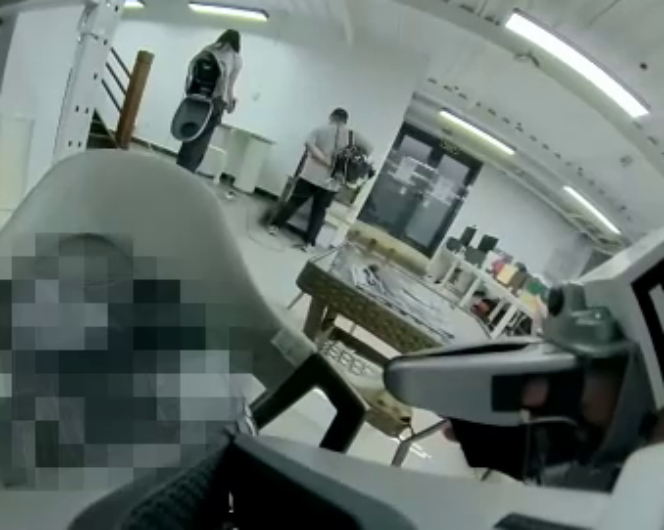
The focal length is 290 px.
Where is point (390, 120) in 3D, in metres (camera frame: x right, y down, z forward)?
(0.922, -2.051, 4.274)

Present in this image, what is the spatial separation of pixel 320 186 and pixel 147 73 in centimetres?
270.6

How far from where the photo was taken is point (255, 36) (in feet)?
11.956

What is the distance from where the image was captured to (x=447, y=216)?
5.671 m

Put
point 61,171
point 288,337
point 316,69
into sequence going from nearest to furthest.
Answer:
point 61,171 → point 288,337 → point 316,69

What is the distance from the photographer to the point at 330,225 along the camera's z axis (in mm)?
4001

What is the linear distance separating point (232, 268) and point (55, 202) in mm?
265

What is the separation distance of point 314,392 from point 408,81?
486.5cm

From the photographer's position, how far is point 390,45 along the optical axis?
154.70 inches

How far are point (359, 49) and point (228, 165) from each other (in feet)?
8.179

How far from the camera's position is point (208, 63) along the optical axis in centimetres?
226.1

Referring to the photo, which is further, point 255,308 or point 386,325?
point 386,325

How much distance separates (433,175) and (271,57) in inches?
131.15

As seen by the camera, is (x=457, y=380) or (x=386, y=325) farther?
(x=386, y=325)

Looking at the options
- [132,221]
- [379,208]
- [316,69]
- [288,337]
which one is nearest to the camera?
[132,221]

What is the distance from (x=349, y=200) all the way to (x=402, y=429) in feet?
10.925

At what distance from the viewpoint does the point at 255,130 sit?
156.95 inches

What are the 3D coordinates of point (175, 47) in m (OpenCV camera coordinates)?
(-1.972, -3.286, 3.402)

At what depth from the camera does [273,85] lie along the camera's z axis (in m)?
3.886

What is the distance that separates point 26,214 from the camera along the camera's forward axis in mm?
212

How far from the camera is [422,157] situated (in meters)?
5.390

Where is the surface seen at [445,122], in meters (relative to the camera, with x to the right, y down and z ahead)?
(1.964, -2.313, 4.907)
